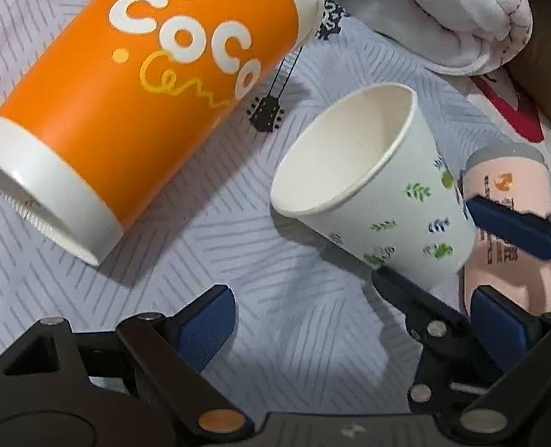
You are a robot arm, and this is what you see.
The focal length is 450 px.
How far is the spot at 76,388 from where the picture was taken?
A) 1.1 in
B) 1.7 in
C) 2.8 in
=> C)
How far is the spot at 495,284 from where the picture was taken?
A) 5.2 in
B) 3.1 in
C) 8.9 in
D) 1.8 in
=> C)
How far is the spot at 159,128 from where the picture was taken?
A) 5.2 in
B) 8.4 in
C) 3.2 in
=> A)
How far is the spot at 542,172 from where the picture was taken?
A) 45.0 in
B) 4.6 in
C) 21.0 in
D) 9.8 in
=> D)
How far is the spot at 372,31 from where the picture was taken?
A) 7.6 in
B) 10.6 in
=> B)
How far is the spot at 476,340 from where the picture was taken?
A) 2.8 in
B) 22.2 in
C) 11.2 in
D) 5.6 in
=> D)
